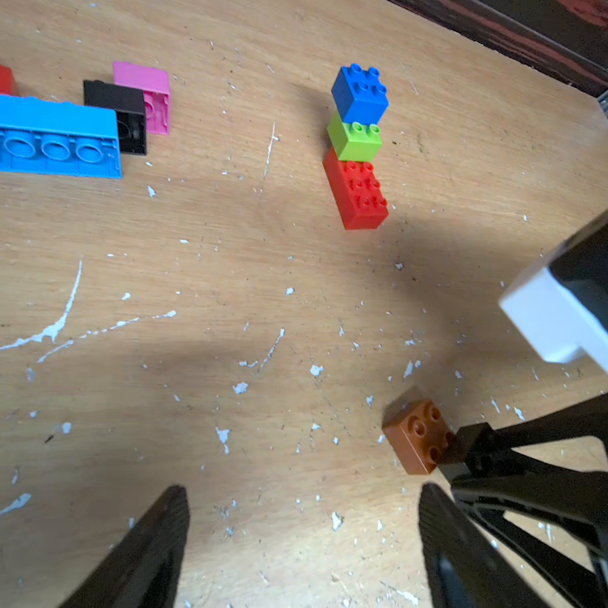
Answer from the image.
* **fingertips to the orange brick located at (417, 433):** 13.5 centimeters
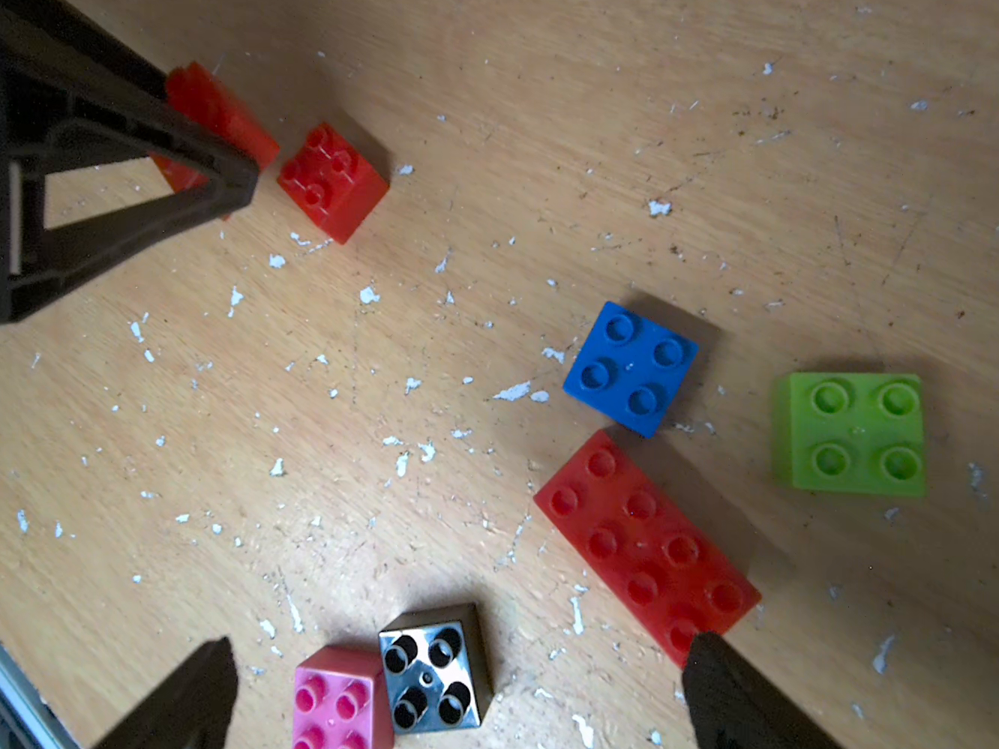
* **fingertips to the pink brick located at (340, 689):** 10.3 centimeters
